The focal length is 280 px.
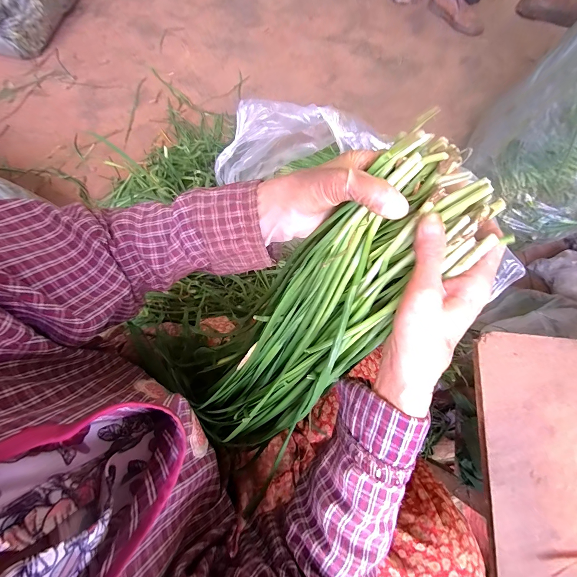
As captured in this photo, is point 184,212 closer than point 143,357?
Yes

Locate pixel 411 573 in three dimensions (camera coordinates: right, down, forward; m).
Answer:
(0.133, 0.309, 0.304)

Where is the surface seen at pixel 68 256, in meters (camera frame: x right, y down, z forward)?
(-0.201, -0.029, 0.257)

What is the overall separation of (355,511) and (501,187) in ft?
2.919

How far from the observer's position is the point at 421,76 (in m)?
1.144

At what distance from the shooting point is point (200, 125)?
3.348ft

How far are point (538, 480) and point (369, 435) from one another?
14.61 inches

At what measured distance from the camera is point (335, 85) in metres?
1.104

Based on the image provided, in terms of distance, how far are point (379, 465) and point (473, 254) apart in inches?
6.54

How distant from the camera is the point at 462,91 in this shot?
3.728ft

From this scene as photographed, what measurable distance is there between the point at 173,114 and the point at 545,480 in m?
1.345

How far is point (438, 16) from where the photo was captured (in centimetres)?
130.4

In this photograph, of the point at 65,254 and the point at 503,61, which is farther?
the point at 503,61

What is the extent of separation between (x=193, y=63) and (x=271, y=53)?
32.4 cm

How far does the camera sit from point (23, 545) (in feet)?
0.409

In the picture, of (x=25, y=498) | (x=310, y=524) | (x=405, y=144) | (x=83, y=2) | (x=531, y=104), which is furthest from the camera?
(x=83, y=2)

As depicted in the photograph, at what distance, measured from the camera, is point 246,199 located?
0.250m

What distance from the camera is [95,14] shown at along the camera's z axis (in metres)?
1.170

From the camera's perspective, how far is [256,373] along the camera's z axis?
30.6cm

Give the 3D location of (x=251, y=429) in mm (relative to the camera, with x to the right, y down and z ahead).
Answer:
(-42, 161, 320)

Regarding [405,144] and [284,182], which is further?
[284,182]

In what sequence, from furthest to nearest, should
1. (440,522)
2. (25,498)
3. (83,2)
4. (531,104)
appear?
1. (83,2)
2. (531,104)
3. (440,522)
4. (25,498)

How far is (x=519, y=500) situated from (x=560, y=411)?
14.1cm
